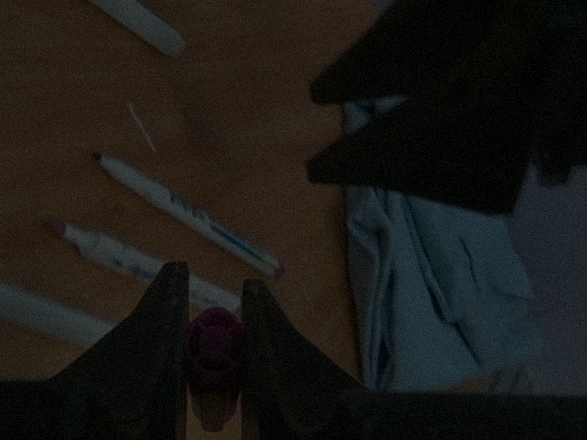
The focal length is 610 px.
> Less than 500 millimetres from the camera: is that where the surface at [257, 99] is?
yes
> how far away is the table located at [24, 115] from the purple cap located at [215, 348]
160 millimetres
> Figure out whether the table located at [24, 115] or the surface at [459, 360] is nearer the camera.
the table located at [24, 115]
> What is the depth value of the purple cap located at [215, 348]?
118 millimetres
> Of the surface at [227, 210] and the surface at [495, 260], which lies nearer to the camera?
the surface at [227, 210]
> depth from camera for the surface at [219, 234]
302 millimetres
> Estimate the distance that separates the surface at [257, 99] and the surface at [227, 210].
89 millimetres
